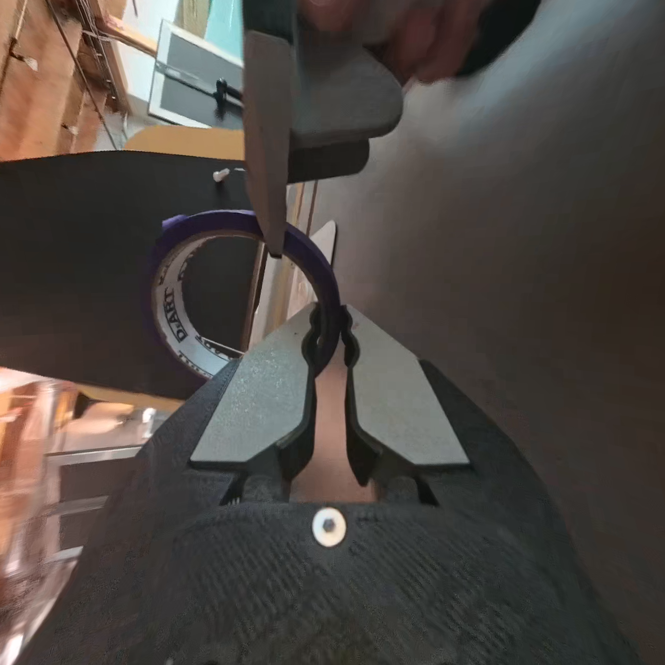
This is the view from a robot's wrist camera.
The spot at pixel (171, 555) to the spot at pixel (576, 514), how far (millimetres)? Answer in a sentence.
The spot at pixel (576, 514) lies at a distance from the spot at pixel (171, 555) of about 145 millimetres.
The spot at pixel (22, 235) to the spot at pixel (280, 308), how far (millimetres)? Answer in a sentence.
The spot at pixel (280, 308) lies at a distance from the spot at pixel (22, 235) of about 377 millimetres.
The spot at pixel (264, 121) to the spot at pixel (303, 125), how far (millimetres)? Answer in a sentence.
The spot at pixel (303, 125) lies at a distance from the spot at pixel (264, 121) of about 15 millimetres.
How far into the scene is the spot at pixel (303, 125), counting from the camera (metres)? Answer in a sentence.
The spot at pixel (303, 125) is at a depth of 0.101 metres.
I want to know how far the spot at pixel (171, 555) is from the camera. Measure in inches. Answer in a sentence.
Along the camera's viewing axis, the spot at pixel (171, 555) is 1.8 inches out.
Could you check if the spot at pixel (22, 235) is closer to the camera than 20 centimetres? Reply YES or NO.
NO
